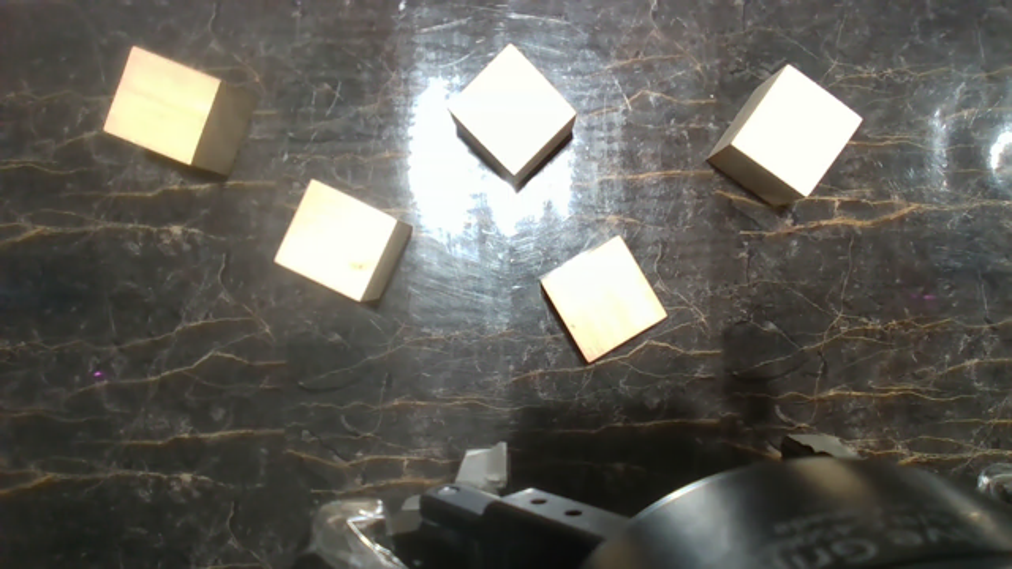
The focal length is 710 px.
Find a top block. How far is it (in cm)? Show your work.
Position in the image: (514, 117)
Edge pixels: (477, 151), (547, 81)
Span in pixels = sqrt((547 - 477)^2 + (151 - 81)^2) = 99 px
True span ≈ 5.2 cm
Depth = focal length * true span / span in pixels = 710 * 5.2 / 99 = 37.3 cm
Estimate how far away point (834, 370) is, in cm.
42.6
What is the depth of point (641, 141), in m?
0.42
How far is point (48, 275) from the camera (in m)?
0.43
